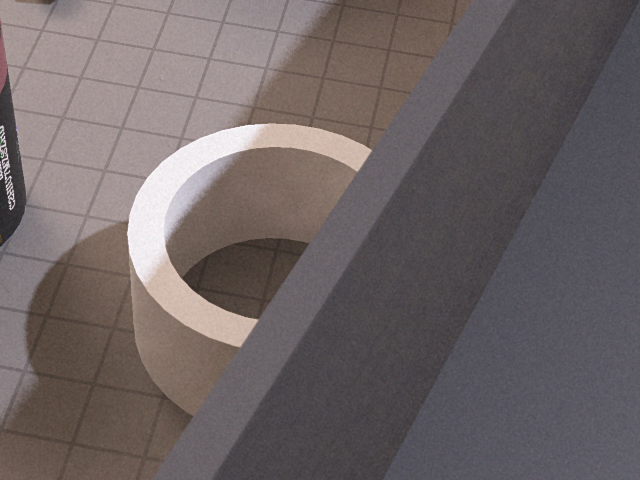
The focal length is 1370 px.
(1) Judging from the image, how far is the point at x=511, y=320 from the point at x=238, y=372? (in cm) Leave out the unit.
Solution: 24.0
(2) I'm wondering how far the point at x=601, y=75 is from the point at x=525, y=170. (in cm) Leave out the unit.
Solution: 12.0
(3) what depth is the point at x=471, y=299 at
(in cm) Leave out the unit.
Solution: 47.3
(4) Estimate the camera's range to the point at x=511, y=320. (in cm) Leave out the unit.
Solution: 48.8
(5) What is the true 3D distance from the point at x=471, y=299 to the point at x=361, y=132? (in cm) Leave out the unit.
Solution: 10.5
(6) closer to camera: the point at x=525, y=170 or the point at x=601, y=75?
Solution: point at x=525, y=170
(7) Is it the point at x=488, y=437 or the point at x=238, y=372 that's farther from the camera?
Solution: point at x=488, y=437
